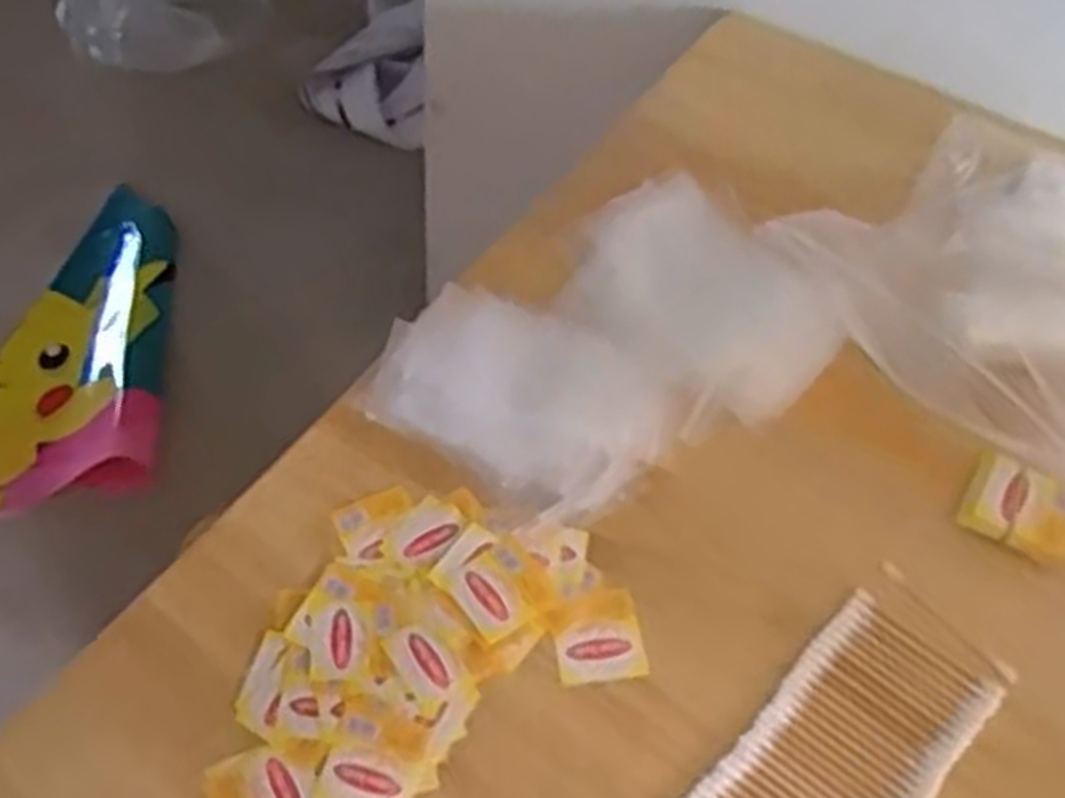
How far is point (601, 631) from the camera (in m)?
0.543
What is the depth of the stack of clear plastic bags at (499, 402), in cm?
62.0
